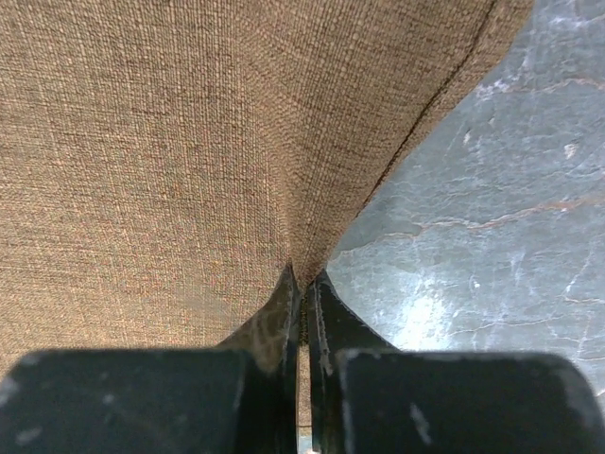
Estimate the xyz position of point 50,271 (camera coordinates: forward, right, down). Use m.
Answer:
(0.150, -0.092, 0.016)

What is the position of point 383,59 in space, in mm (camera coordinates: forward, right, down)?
(105, 21, -43)

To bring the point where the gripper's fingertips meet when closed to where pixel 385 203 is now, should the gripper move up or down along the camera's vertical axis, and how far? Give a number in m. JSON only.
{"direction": "up", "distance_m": 0.025}

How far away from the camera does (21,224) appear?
0.452 feet

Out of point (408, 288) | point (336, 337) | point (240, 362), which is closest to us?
point (240, 362)

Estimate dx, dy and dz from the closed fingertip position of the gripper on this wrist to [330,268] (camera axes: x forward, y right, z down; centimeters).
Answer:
(0.1, 0.9, -0.2)

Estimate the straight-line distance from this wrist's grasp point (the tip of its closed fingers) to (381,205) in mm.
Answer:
38

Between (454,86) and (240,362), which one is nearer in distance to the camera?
(240,362)

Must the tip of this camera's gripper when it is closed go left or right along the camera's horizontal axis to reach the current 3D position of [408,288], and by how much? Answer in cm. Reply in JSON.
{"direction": "right", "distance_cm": 4.0}

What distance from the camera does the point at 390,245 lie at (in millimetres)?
144

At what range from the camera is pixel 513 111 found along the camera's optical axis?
115 mm

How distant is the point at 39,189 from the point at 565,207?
0.171 metres

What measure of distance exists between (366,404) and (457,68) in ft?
0.329

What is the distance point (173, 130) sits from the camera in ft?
0.389

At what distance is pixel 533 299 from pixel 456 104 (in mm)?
91

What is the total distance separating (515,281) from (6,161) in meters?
0.178

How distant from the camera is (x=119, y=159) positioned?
0.407 feet

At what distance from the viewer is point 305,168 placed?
0.121 metres

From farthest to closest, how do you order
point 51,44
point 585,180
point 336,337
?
point 585,180
point 51,44
point 336,337

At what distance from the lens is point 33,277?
15.1 centimetres

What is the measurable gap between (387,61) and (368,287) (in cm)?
8.2

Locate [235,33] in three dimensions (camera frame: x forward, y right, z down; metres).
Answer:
(0.104, -0.017, -0.049)

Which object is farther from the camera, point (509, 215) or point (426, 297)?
point (426, 297)

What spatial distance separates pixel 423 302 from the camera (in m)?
0.160

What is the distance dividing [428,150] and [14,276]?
0.500 ft

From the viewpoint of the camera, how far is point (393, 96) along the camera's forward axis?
11.1 centimetres

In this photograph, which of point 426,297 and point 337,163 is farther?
point 426,297
